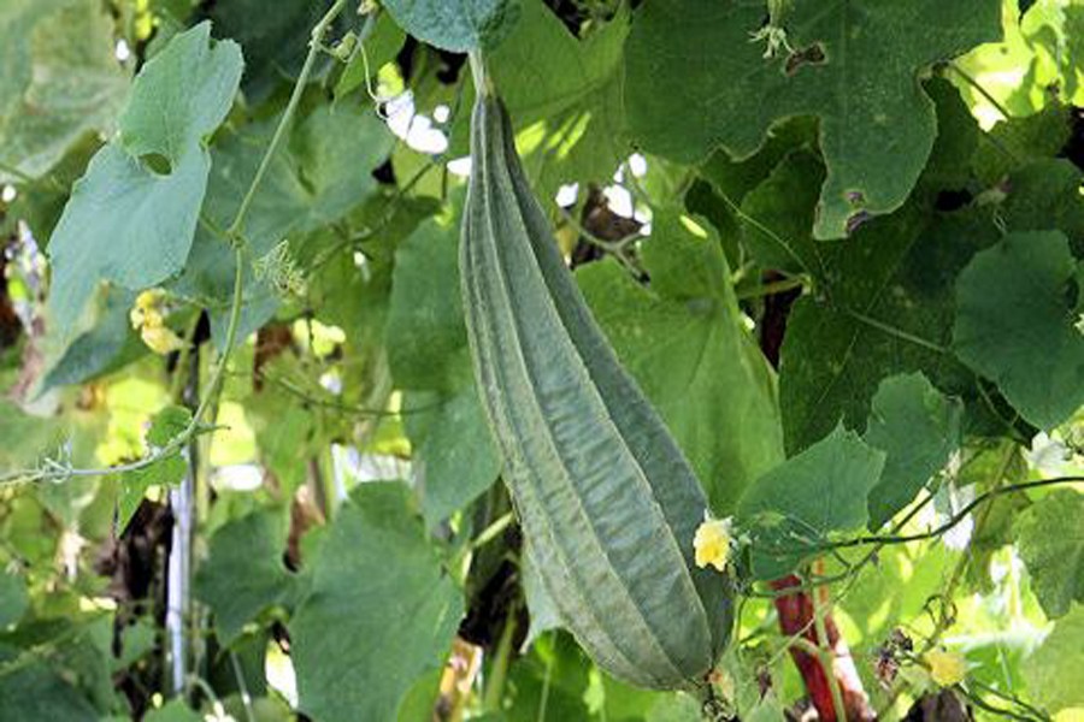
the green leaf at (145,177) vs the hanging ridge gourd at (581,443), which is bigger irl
It's the hanging ridge gourd.
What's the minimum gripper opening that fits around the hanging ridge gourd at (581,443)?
About 0.07 m across.
